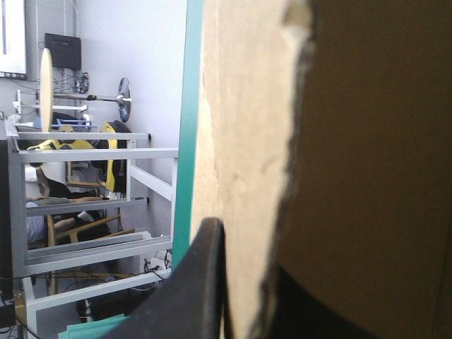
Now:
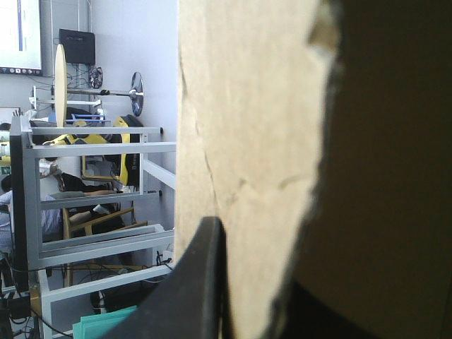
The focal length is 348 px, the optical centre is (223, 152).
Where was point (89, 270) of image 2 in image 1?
[75, 278]
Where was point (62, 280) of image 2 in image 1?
[46, 289]
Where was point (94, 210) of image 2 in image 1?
[79, 216]
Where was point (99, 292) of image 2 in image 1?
[85, 300]
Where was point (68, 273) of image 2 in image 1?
[52, 281]
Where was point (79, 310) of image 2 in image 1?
[65, 319]
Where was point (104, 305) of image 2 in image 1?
[91, 314]
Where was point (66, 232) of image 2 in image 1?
[50, 240]
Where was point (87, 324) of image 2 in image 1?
[74, 333]
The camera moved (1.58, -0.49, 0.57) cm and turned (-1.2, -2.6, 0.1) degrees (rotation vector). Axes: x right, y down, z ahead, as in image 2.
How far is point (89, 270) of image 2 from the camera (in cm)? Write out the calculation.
Match in image 1: (75, 278)
Lens distortion: small
Corrected for the turn = (75, 278) rotated by (1.2, 2.6, -0.1) degrees = (95, 268)
Shift in x = 95 - 89 = 6 px, too small to triangulate
Depth by eye ≈ 113.4 cm
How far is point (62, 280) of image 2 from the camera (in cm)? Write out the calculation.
Match in image 1: (46, 289)
Lens distortion: small
Corrected for the turn = (46, 289) rotated by (1.2, 2.6, -0.1) degrees = (67, 278)
Shift in x = 67 - 62 = 5 px, too small to triangulate
Depth by eye ≈ 109.5 cm
